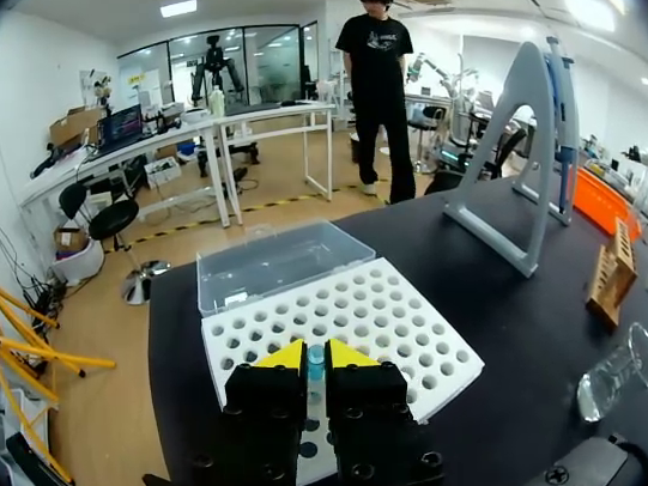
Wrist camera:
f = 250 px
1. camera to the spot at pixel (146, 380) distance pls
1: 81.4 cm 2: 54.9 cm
1: 81.4 cm
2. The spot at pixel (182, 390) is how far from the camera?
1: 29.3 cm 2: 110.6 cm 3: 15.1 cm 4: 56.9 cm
3: 15.1 cm
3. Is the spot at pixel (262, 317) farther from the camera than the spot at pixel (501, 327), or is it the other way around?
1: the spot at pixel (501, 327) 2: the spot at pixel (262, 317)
1: the spot at pixel (501, 327)
